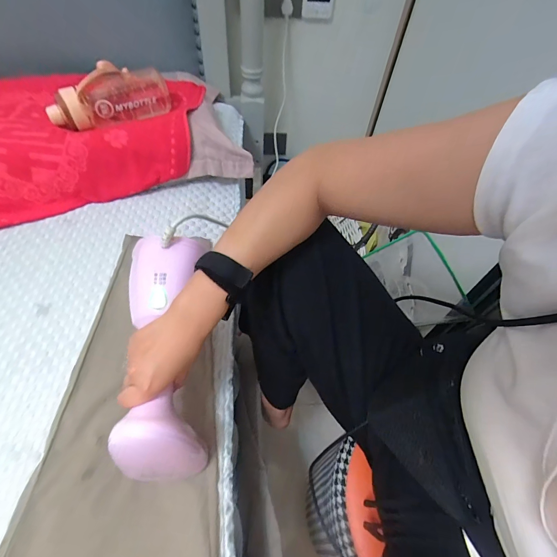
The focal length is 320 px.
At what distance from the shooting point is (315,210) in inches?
13.61

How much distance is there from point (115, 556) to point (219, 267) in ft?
1.106

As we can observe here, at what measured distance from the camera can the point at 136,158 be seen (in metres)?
0.612

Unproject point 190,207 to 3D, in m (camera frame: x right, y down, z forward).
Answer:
(-0.178, -0.144, 0.655)

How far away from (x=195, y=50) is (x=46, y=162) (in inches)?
16.68

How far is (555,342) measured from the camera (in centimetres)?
20.4

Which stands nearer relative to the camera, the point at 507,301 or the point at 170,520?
the point at 507,301

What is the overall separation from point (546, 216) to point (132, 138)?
639 mm

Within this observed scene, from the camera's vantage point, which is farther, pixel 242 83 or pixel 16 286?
pixel 242 83

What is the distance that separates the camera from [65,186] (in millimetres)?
605

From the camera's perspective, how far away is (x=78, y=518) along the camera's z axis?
36.4 cm

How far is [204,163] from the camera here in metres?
0.646

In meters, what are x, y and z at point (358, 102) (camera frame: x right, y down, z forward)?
(0.310, -0.687, 1.261)

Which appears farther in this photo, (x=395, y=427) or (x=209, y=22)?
(x=209, y=22)

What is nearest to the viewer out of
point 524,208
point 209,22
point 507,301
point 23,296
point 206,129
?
point 524,208

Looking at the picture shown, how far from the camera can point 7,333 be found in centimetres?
48.3

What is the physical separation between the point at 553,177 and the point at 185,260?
0.346 m

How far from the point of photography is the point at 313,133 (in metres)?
1.225

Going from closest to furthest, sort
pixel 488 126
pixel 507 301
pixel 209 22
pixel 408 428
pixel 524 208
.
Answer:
pixel 524 208, pixel 488 126, pixel 507 301, pixel 408 428, pixel 209 22

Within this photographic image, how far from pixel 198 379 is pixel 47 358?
8.64 inches

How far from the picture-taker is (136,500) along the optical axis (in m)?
0.383

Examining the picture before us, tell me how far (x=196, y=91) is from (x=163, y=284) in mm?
511

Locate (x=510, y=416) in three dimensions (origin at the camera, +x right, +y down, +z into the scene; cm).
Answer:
(17.1, 10.2, 23.9)
